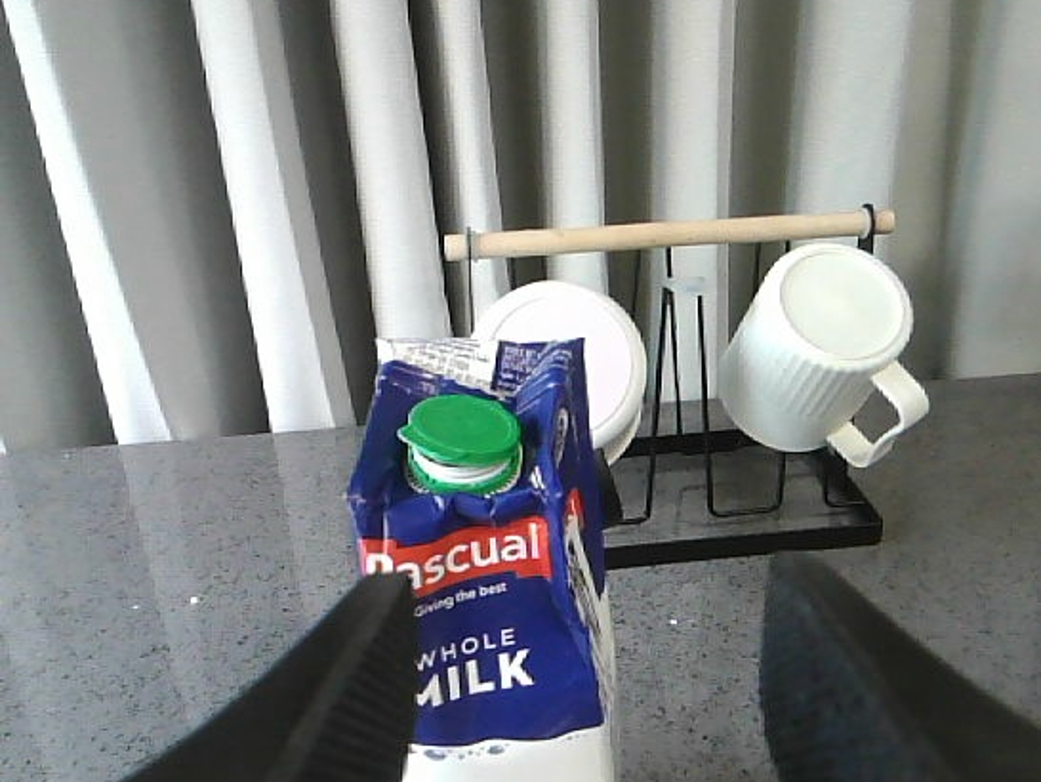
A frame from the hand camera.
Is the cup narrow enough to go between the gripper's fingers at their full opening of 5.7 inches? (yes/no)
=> yes
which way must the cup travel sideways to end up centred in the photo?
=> left
